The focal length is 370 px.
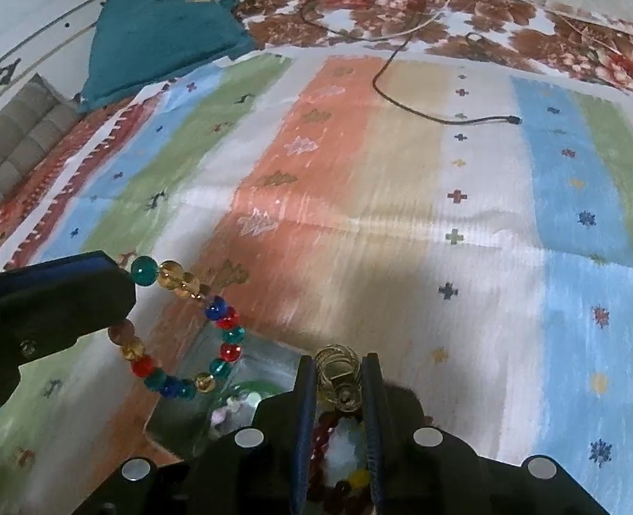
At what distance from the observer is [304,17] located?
0.748 meters

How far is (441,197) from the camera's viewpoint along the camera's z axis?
1.156 feet

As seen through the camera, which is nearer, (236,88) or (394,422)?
(394,422)

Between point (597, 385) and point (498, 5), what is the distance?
824 mm

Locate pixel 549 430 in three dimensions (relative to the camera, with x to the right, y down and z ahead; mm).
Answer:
(161, 119, 200)

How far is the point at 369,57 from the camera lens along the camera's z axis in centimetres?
58.0

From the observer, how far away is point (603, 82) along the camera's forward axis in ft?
1.605

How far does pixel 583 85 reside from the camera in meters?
0.485

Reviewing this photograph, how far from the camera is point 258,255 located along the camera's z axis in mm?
341

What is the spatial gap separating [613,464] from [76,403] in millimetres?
442

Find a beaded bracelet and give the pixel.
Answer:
(202, 332)

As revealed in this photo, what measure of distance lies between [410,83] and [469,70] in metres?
0.125

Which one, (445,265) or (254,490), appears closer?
(254,490)

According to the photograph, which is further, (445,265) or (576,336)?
(445,265)

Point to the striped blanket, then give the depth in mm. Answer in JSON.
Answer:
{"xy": [466, 224], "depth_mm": 323}

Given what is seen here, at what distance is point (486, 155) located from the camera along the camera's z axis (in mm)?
384

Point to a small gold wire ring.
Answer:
(337,362)

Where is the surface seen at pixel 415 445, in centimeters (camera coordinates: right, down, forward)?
(2.2, 4.2, 7.3)

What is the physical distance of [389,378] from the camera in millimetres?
254

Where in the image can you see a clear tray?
[190, 416]

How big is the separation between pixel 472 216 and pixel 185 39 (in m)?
0.713
